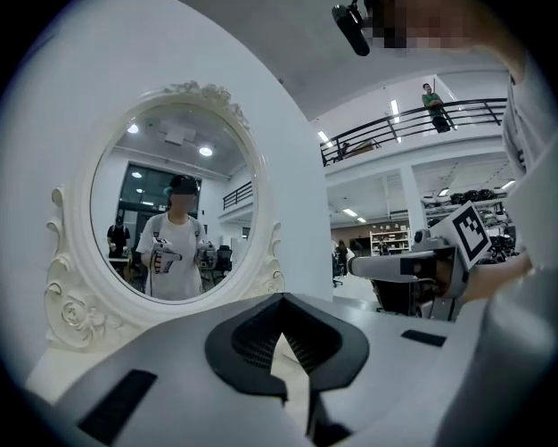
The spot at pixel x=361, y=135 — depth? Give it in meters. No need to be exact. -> That's 2.57 m.
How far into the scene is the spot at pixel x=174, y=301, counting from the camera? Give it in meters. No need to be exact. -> That's 0.24 m.
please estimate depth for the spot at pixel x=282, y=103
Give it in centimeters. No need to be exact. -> That's 69 cm.
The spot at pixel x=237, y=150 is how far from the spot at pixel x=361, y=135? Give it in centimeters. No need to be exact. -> Best guess: 352 cm.
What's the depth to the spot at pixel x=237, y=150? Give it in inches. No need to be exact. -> It's roughly 17 in from the lens.
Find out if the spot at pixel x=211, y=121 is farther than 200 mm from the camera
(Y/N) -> Y
